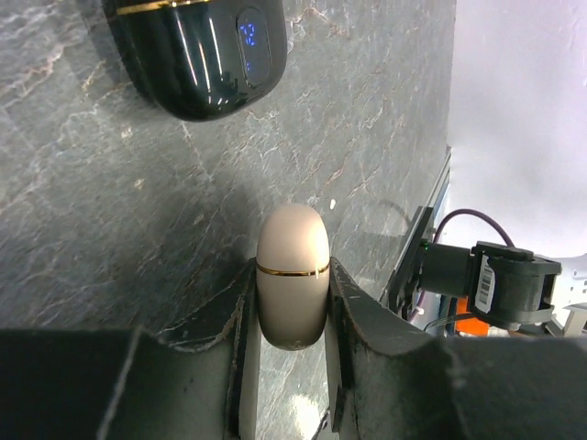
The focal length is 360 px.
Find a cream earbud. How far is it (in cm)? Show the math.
Location: (292, 247)
Endpoints: (292, 204), (292, 349)
Size in pixels = 349 − 204 = 145 px
Real size ≈ 4.6 cm
Distance from the camera = focal length × real size ÷ size in pixels = 360 × 4.6 ÷ 145 = 11.4 cm
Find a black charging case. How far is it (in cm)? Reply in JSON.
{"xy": [208, 57], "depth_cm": 8.6}
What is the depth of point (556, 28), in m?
0.51
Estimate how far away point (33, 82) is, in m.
0.07
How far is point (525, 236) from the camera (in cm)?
69.7
